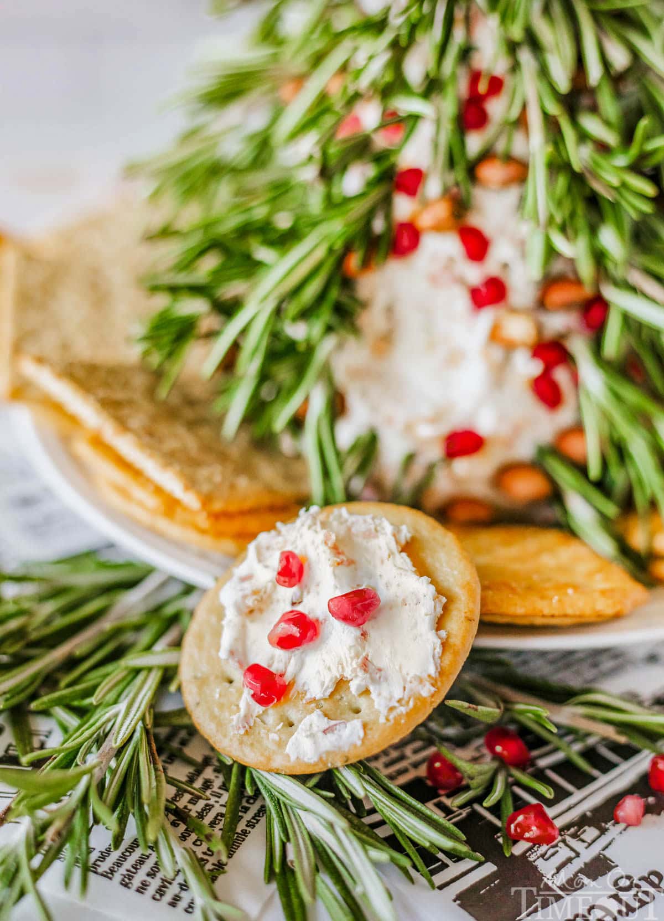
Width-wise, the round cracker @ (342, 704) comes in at 5.3 cm.
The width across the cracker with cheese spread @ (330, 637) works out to 5.2 cm.
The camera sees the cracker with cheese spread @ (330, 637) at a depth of 18.4 cm.
